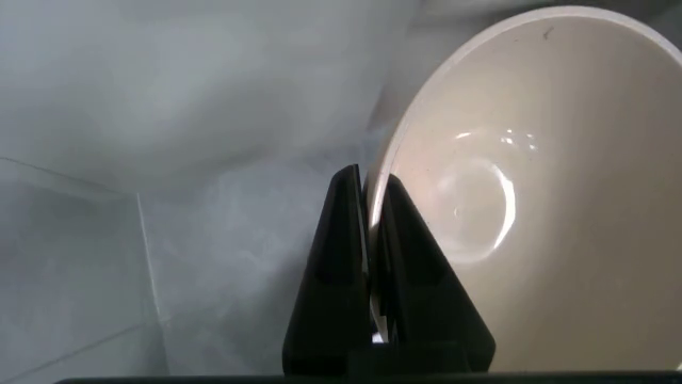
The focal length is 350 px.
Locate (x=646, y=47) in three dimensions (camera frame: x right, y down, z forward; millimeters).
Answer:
(96, -47, 110)

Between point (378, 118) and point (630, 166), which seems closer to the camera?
point (630, 166)

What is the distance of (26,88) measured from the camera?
0.23 m

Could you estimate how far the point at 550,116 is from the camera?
149mm

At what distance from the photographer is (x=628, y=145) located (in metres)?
0.14

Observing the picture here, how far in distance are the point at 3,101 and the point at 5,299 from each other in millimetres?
211

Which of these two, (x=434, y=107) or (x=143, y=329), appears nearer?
(x=434, y=107)

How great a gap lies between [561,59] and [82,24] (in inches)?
9.59

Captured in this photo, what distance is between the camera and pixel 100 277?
19.17 inches

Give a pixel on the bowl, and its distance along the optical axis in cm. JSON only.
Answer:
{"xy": [534, 203], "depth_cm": 16.6}

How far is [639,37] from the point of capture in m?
0.11

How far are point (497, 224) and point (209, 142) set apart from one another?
1.148ft

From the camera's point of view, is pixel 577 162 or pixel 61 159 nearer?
pixel 577 162

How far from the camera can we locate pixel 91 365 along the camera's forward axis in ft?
1.40

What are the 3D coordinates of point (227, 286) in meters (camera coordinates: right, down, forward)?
(-0.212, 0.168, 0.644)

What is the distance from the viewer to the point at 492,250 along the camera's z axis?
168 millimetres

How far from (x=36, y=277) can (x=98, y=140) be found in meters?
0.18

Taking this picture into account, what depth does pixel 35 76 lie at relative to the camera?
22.4 cm
